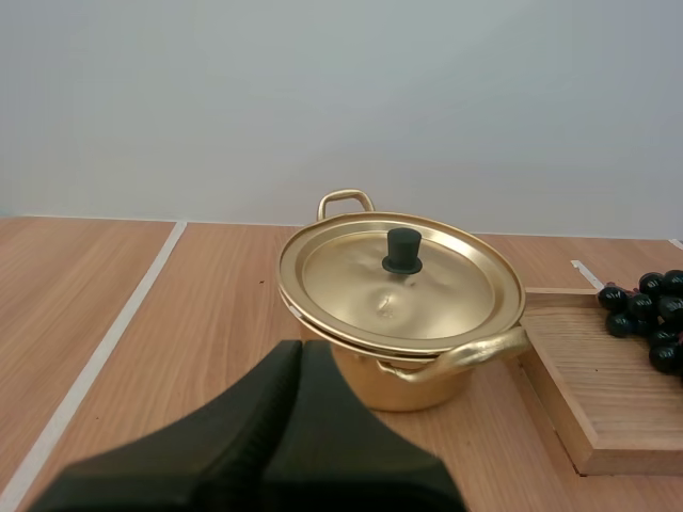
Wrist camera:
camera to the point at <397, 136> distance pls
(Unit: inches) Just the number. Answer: 17.5
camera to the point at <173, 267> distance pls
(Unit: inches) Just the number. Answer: 15.9
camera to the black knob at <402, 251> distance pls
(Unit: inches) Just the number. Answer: 10.8
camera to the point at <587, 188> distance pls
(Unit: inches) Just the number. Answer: 19.2
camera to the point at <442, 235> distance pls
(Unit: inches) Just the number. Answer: 13.6
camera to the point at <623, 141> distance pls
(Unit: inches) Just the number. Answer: 18.0
